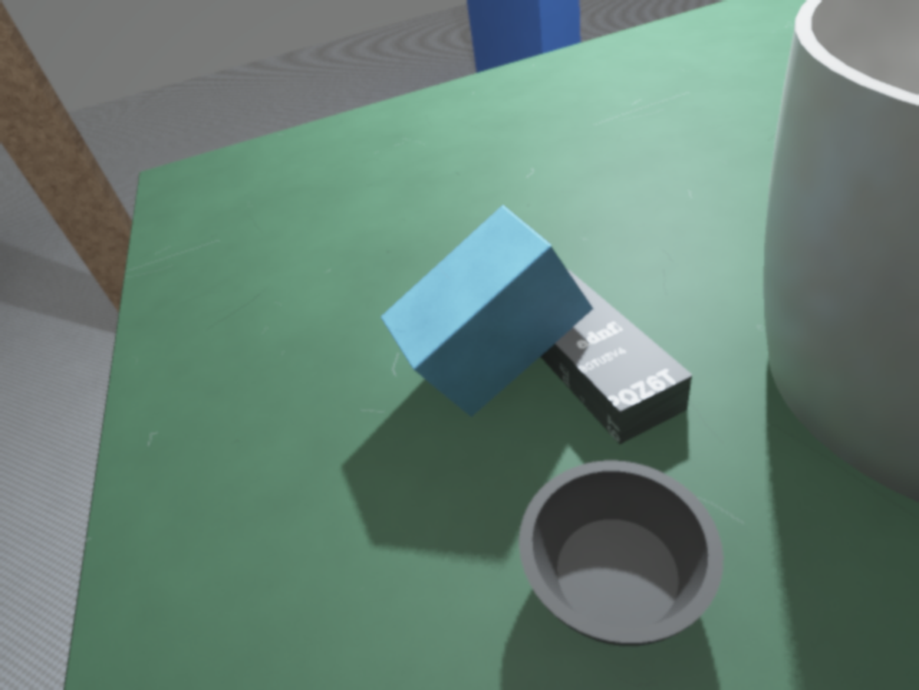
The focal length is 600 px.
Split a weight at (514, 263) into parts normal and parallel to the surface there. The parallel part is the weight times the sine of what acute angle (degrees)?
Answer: 25
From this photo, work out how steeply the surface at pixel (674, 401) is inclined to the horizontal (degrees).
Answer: 90
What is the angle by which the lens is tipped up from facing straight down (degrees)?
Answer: 49
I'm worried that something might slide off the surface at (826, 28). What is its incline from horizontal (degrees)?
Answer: 90
